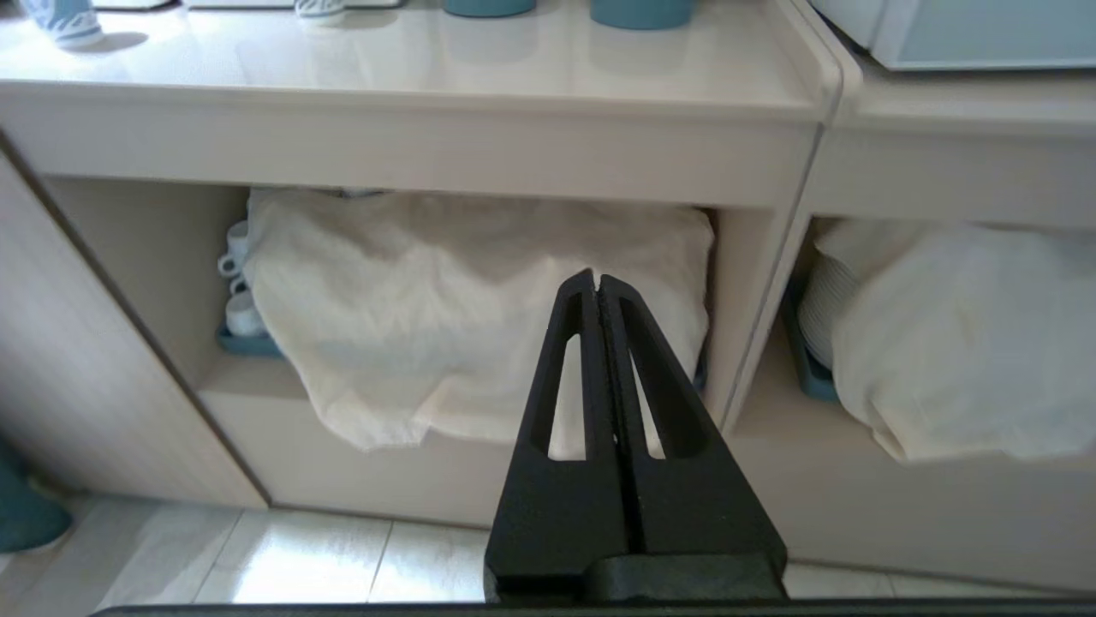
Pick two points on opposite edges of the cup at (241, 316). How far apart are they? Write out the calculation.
True size ~ 7.2 cm
Opposite edges: (233, 296), (250, 336)
Size in the image = sqrt((250 - 233)**2 + (336 - 296)**2) = 43 px
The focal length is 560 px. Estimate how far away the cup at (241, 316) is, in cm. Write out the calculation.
Depth = focal length * true size / size in the image = 560 * 7.2 / 43 = 93.8 cm
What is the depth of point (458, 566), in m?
1.07
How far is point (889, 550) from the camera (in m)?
0.98
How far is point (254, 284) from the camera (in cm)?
85.7
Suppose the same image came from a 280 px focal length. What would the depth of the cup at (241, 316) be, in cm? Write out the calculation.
Depth = focal length * true size / size in the image = 280 * 7.2 / 43 = 46.9 cm
